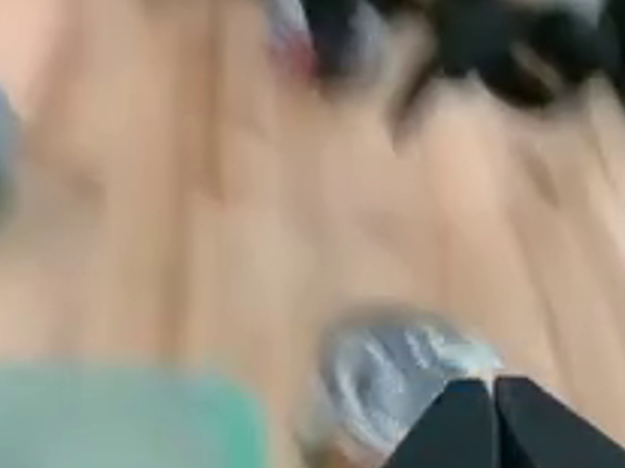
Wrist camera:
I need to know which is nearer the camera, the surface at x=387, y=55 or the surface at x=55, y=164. The surface at x=55, y=164 is in front.
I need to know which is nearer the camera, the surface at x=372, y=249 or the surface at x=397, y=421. The surface at x=397, y=421 is in front.
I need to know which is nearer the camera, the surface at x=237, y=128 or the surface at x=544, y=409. The surface at x=544, y=409 is in front.
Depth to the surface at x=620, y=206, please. Somewhere near 60.4 cm.
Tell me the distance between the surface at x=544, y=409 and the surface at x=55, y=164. I'd say 41.8 cm.
